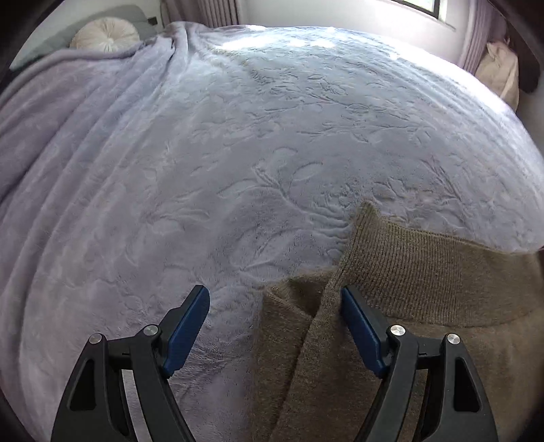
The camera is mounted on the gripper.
Camera-to-brown knitted garment at 425,289 range? Report lengths in m. Answer in a sentence.
The brown knitted garment at 425,289 is at a depth of 0.112 metres.

How far does the lilac bedspread at 238,153 lie from the point of view of this shot? Report lengths in m. Answer in a sentence.
Along the camera's viewing axis, the lilac bedspread at 238,153 is 0.203 metres out.

Estimate the distance that separates the brown knitted garment at 425,289 and the lilac bedspread at 238,153. Report lengths in m. Answer in a sentence.
The actual distance between the brown knitted garment at 425,289 and the lilac bedspread at 238,153 is close to 0.206 metres.

Checking: how far is point 409,166 from my camera right now? Report lengths in m. Tell me briefly.
Point 409,166 appears at a camera distance of 0.171 metres.

point 301,295 or point 174,106 nearer to camera
Answer in a sentence.
Measured from the camera, the closer of point 301,295 and point 174,106 is point 301,295.

Next: point 430,142 or point 179,116, which is closer to the camera? Answer in a sentence.
Of point 179,116 and point 430,142, the one nearer the lens is point 430,142.

Tell me the distance from the camera to point 354,158. Report lengths in m. Answer in a sentence.
Relative to the camera, point 354,158 sits at a depth of 0.181 metres.

Measure the straight-line distance from point 354,158 to point 150,221. Report lengths in m. Answer in a sentence.
The direct distance between point 354,158 and point 150,221 works out to 0.202 metres.

